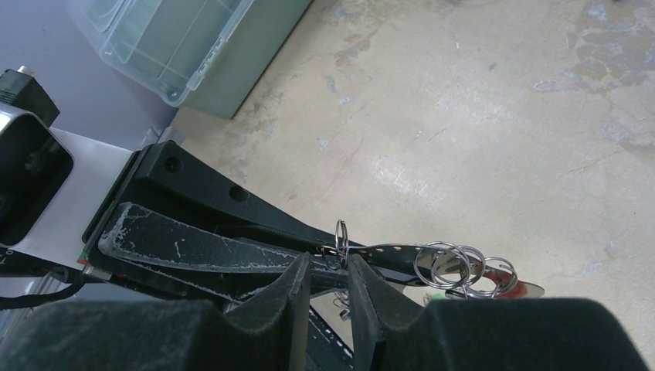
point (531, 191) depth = 34 cm
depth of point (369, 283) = 10 cm
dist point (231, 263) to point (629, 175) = 36 cm
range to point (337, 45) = 50 cm
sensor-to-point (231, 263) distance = 15 cm
